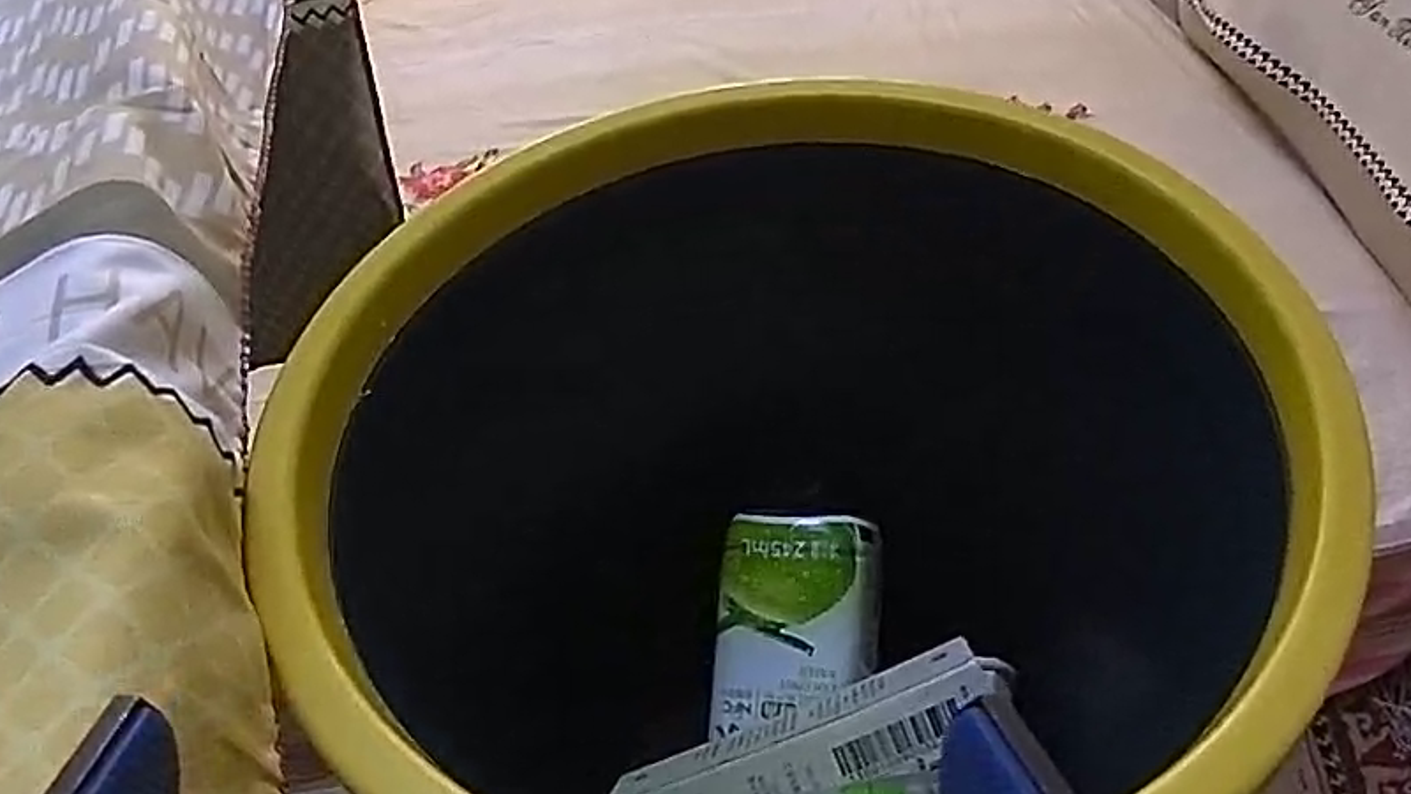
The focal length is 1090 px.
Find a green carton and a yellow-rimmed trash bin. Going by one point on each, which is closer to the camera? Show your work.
Green carton: at (798, 616), depth ≈ 32.9 cm
Yellow-rimmed trash bin: at (1344, 493), depth ≈ 16.0 cm
Comparison: 16.0 < 32.9
Closer: yellow-rimmed trash bin
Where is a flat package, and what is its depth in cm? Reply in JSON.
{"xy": [815, 793], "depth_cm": 28.2}
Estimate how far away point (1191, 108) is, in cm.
104.8
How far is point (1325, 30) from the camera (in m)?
0.79
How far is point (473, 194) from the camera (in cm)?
27.6
